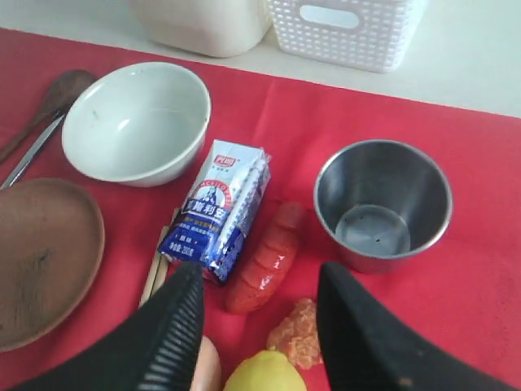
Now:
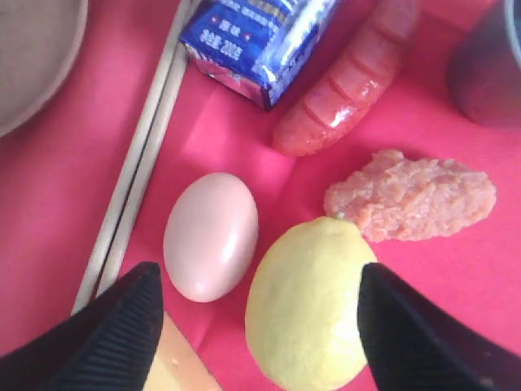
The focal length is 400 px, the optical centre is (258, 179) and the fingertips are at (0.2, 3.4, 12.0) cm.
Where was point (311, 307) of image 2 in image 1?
out of view
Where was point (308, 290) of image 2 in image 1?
out of view
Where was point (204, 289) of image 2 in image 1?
out of view
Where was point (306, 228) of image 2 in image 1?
[248, 360]
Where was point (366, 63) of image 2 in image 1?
[273, 245]
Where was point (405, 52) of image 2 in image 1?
[298, 235]
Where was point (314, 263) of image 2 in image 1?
[251, 381]
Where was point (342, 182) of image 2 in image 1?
[277, 327]
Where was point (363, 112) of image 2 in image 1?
[281, 276]
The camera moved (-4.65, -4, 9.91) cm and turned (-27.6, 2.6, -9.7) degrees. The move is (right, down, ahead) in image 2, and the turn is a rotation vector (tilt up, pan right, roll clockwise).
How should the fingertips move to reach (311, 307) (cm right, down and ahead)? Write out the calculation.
Same point in image 1: out of view, so can't triangulate
Depth by eye ≈ 15.0 cm
Right of the camera = (x - centre x) * depth / focal length = (311 - 258) * 15.0 / 400 = 2.0 cm
Down from the camera = (y - centre y) * depth / focal length = (307 - 179) * 15.0 / 400 = 4.8 cm
Offset = (right, down, depth) - fingertips = (2.0, 4.8, 15.0) - (0.2, 3.4, 12.0) = (1.8, 1.4, 3.0) cm
Between the fingers? no
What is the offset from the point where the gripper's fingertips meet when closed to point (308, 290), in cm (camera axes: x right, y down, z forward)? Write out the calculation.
Same point in image 1: out of view, so can't triangulate
Depth by eye ≈ 15.2 cm
Right of the camera = (x - centre x) * depth / focal length = (308 - 258) * 15.2 / 400 = 1.9 cm
Down from the camera = (y - centre y) * depth / focal length = (290 - 179) * 15.2 / 400 = 4.2 cm
Offset = (right, down, depth) - fingertips = (1.9, 4.2, 15.2) - (0.2, 3.4, 12.0) = (1.7, 0.8, 3.2) cm
Between the fingers? no
